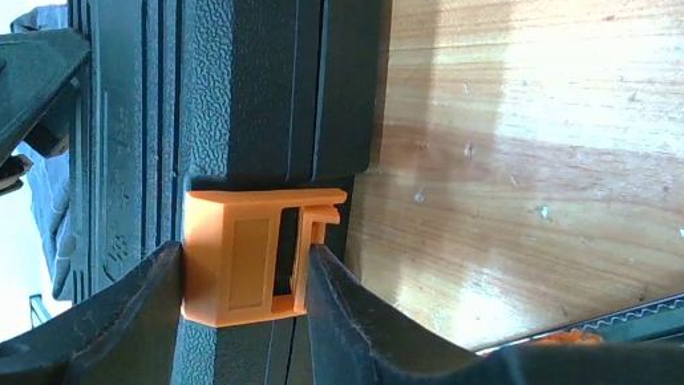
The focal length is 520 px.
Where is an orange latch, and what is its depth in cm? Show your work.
Position in the image: (231, 226)
Opposite edges: (264, 191), (264, 320)
Apparent size = 320 - 191 = 129 px
True size ~ 3.7 cm
Depth = focal length * true size / apparent size = 520 * 3.7 / 129 = 14.9 cm
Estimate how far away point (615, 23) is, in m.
0.115
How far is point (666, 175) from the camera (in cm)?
11.0
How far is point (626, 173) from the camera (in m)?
0.116
